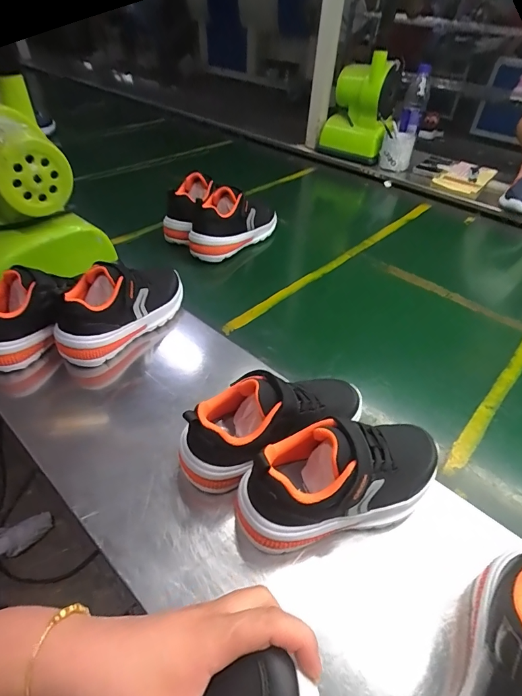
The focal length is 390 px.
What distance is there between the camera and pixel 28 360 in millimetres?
466

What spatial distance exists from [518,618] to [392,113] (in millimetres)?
1268

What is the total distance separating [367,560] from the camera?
0.381 meters

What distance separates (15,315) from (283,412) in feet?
1.062

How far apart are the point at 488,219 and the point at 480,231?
0.042 meters

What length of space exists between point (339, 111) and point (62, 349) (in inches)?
42.58

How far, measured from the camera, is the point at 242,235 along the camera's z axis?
734 millimetres

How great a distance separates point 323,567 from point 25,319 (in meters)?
0.414

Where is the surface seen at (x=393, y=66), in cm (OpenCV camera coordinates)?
(35.0, -74.2, 101.9)

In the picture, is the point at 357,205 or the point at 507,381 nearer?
the point at 507,381

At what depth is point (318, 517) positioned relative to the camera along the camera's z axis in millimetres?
315

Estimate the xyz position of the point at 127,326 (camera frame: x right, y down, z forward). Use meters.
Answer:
(-0.170, -0.027, 0.494)

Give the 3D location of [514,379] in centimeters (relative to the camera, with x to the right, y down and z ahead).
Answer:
(35.6, 4.4, 54.4)

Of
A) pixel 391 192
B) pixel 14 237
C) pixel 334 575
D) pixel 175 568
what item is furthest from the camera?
pixel 391 192

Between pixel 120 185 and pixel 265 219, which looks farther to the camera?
pixel 120 185

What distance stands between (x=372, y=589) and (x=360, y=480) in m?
0.149

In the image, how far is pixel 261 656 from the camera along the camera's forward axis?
0.209 m

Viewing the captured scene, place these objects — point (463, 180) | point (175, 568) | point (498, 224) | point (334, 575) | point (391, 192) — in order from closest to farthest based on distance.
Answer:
point (175, 568) < point (334, 575) < point (498, 224) < point (463, 180) < point (391, 192)

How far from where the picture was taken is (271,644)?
0.208m

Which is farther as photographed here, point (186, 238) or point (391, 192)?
point (391, 192)

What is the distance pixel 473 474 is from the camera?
432 millimetres

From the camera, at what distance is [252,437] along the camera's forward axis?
338mm

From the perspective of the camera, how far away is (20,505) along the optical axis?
3.593 ft
